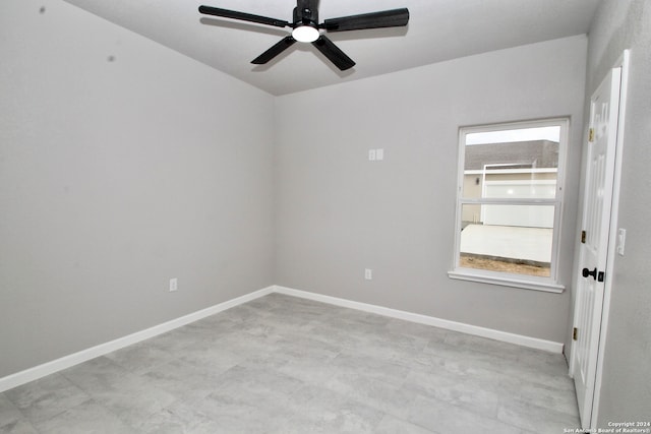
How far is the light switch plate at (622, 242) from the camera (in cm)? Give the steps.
Edge pixels: (622, 228), (620, 255)
True span ≈ 12.9 cm
Span in the image = √((622 - 620)² + (255 - 228)²) = 27 px
Focal length ≈ 300 px
Distance = focal length · true span / span in the image = 300 · 12.9 / 27 = 143.3 cm
